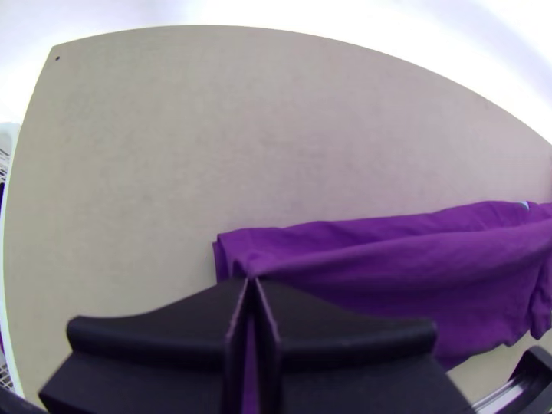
Seen from the camera, point (188, 64) lies at a depth of twenty-two centimetres.
Point (387, 205) and point (188, 64) are twenty-three centimetres apart.
Relative to the camera, point (119, 248) sits at a depth of nineteen centimetres.
Relative to the camera, point (257, 87) sits at a depth of twenty-two centimetres.
The Euclidean distance from point (179, 113) to point (257, 87) measures seven centimetres.
Comparing how far point (387, 205) and point (170, 268) are from the camera, the farther is point (387, 205).
